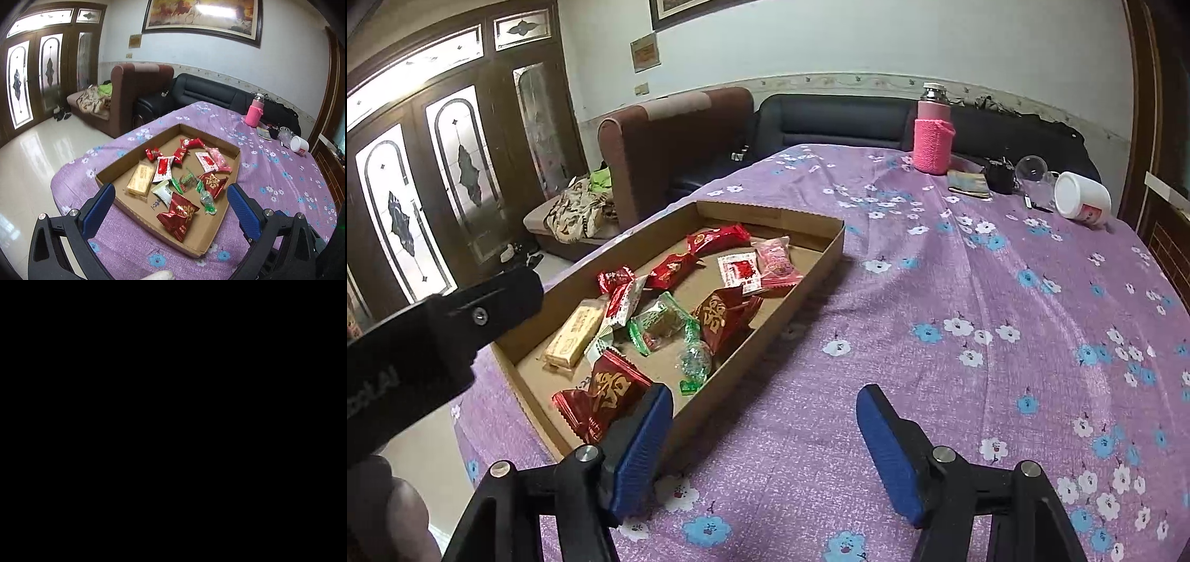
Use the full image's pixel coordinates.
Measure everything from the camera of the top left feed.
how far away is the brown armchair at [138, 92] from the camera in this shot -> 1.41 m
How far is the spot at pixel [92, 176] from where the picture was taken? -> 0.23 m
How far does the spot at pixel [204, 68] lie from the point of view of this shot? -> 1.63 m
Determine whether the spot at pixel [143, 113] is positioned at a distance of less than 2 m from the camera. -> yes
Which one is deeper in the image, the spot at pixel [137, 115] or the spot at pixel [149, 241]? -> the spot at pixel [137, 115]
How distant is the brown armchair at [138, 92] from the spot at pixel [143, 113]? -> 0.26 m
Camera distance of the spot at pixel [206, 39]? -> 1.39 m
